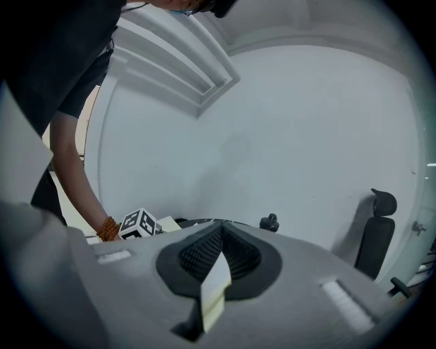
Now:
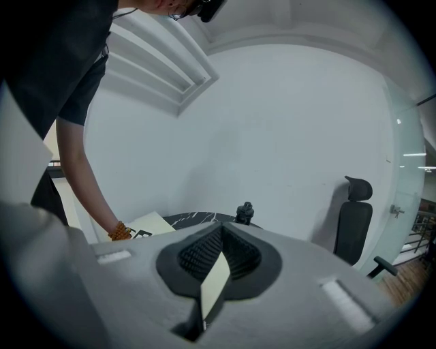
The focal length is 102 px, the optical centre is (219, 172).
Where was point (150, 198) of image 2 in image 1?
[165, 198]
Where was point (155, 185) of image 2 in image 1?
[171, 186]
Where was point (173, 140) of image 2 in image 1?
[191, 142]
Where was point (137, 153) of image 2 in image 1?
[155, 153]
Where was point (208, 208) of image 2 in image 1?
[224, 215]
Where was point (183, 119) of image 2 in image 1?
[203, 121]
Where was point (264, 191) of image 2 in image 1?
[286, 202]
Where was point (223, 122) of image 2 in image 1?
[245, 125]
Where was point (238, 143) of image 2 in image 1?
[261, 148]
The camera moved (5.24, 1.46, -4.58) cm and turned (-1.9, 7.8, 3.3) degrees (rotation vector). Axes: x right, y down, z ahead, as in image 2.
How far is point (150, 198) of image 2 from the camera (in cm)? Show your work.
In image 1: (165, 198)
Lens distortion: too large to triangulate
Depth by eye ≈ 109.0 cm
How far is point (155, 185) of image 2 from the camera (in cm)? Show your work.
In image 1: (171, 186)
Lens distortion: too large to triangulate
Depth by eye ≈ 113.1 cm
